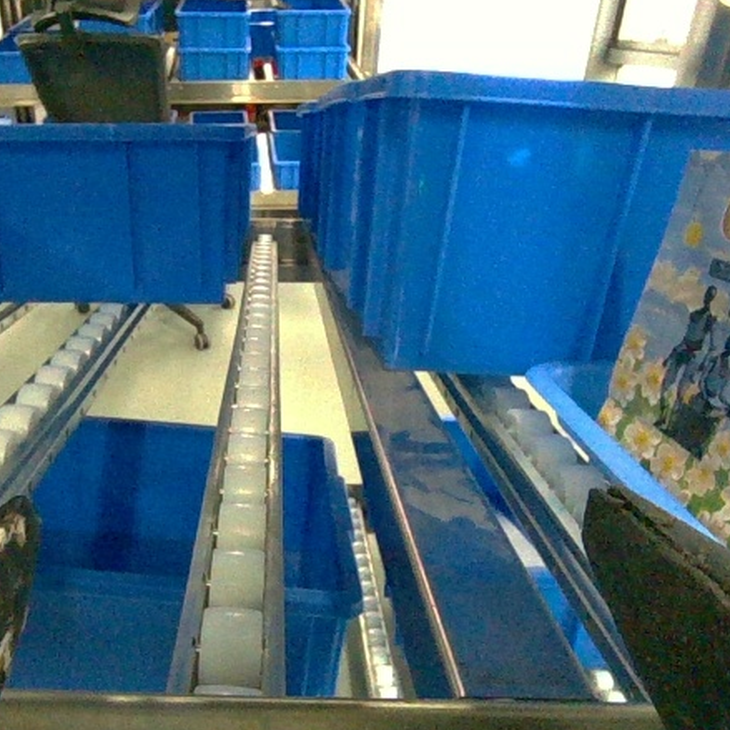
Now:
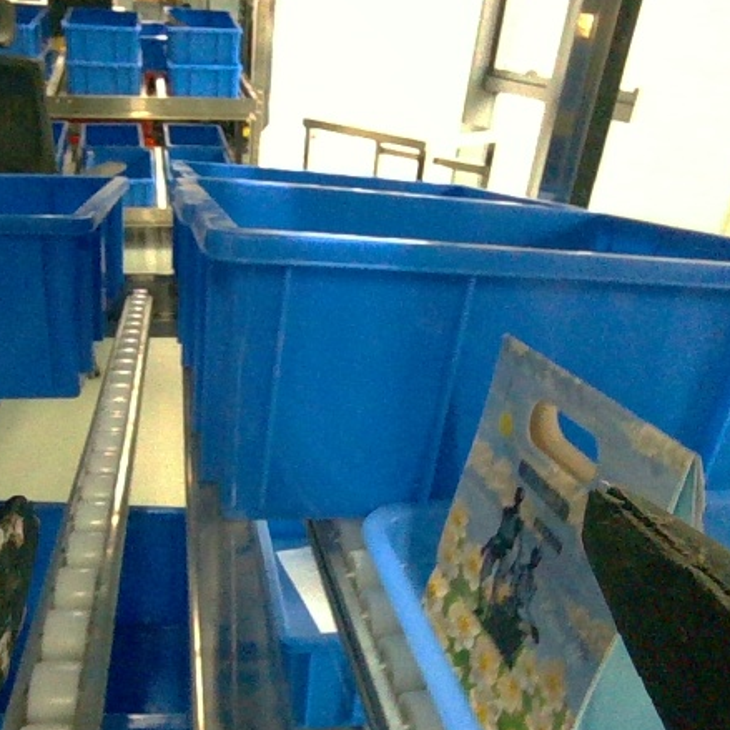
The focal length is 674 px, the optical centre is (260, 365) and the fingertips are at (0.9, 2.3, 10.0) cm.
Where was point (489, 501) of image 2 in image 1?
[672, 313]
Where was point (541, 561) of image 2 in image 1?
out of view
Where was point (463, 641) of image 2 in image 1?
[641, 453]
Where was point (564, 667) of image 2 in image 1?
out of view
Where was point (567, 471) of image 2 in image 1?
out of view
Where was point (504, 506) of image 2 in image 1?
[691, 311]
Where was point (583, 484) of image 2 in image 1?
out of view
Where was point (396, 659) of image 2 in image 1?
[566, 484]
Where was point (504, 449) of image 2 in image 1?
[691, 259]
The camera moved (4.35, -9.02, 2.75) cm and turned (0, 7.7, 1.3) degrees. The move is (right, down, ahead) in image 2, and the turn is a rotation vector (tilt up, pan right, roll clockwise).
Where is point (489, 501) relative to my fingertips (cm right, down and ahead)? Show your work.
In image 1: (672, 313)
Lens distortion: small
With the camera's turn undone = (672, 313) rotated by (0, -7.7, -1.3) degrees = (555, 309)
Parallax in y = 309 − 501 = -192 px
Pixels from centre = 309 − 365 = -56 px
Depth = (focal length × move down − pixels from centre × move ahead) / parallax = (674 × (-9.02) − (-56) × 2.75) / (-192) = (-6079.48 − (-154)) / (-192) = -5925.48 / (-192) = 30.9 cm
Right of the camera = (x − centre x) × depth / focal length = (489 − 260) × 30.9 / 674 = 10.5 cm
Down from the camera = (y − centre y) × depth / focal length = (501 − 365) × 30.9 / 674 = 6.2 cm
From the fingertips = (right, down, depth) − fingertips = (10.5, 6.2, 30.9) − (0.9, 2.3, 10.0) = (9.6, 3.9, 20.9) cm
Between the fingers? no
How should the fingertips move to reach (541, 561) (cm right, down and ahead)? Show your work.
In image 1: out of view, so can't triangulate
Depth by eye ≈ 26.5 cm
Right of the camera = (x − centre x) × depth / focal length = (541 − 260) × 26.5 / 674 = 11.0 cm
Down from the camera = (y − centre y) × depth / focal length = (561 − 365) × 26.5 / 674 = 7.7 cm
From the fingertips = (right, down, depth) − fingertips = (11.0, 7.7, 26.5) − (0.9, 2.3, 10.0) = (10.1, 5.4, 16.5) cm
Between the fingers? no
